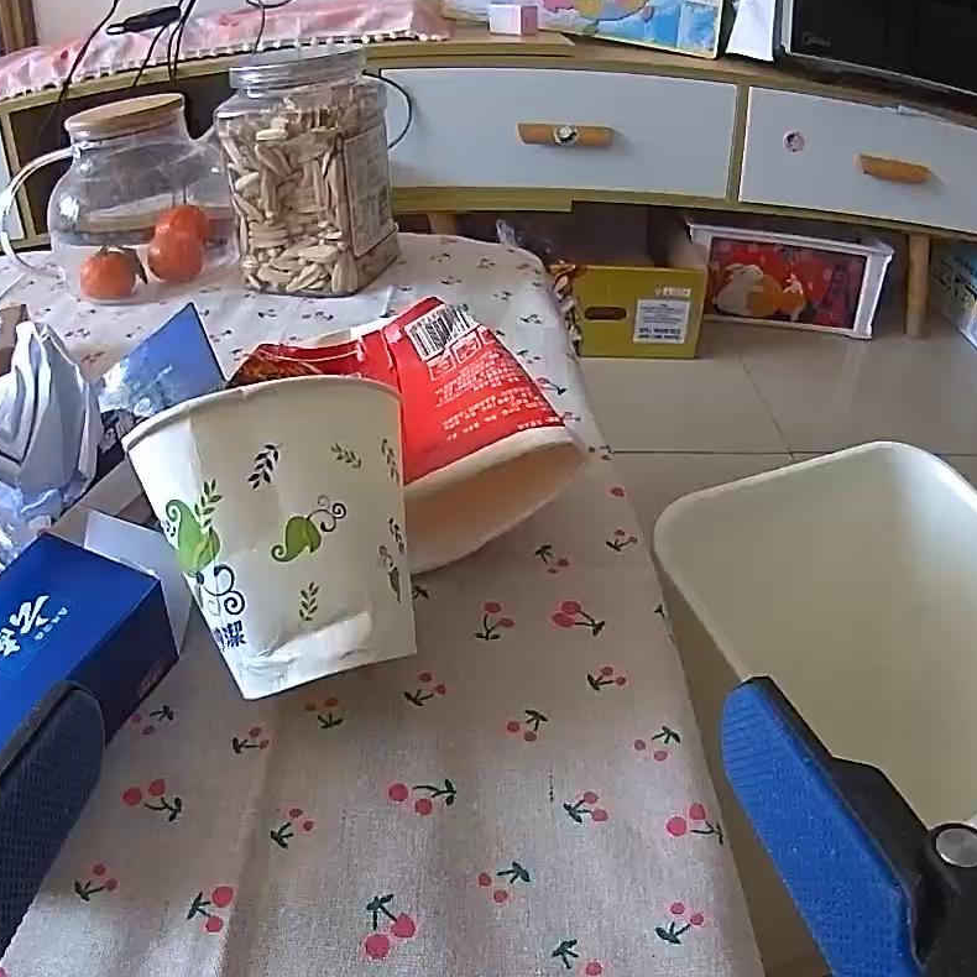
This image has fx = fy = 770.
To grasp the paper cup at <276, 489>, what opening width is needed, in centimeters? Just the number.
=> 6.7
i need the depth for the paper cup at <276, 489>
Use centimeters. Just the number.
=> 20.1
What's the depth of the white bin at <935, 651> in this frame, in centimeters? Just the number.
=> 40.9
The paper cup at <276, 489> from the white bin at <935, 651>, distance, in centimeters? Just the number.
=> 44.6
